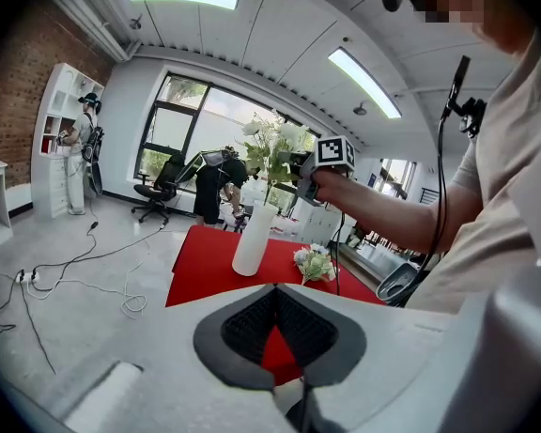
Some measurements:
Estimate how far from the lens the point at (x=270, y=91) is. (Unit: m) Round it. 2.2 meters
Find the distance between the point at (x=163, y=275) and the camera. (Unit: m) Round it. 1.2 meters
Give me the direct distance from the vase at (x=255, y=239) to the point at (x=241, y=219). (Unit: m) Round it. 1.4 meters
